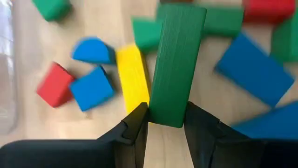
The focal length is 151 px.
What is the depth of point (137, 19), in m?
0.125
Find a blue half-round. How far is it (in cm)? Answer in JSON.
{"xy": [93, 50], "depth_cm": 13.3}
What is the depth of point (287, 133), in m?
0.113
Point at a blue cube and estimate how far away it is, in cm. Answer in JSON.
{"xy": [91, 88], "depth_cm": 13.9}
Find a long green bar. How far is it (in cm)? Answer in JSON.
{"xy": [177, 65], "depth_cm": 9.1}
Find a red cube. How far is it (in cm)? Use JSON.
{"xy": [55, 85], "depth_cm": 14.9}
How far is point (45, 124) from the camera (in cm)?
17.5
